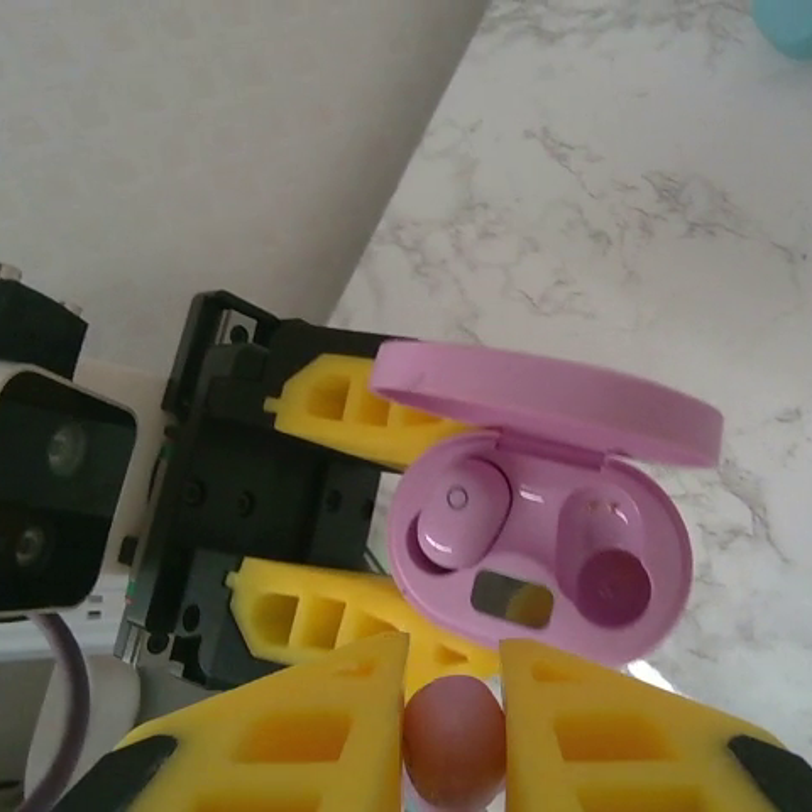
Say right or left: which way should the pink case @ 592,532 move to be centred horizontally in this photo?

left

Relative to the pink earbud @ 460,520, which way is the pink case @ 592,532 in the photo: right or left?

right

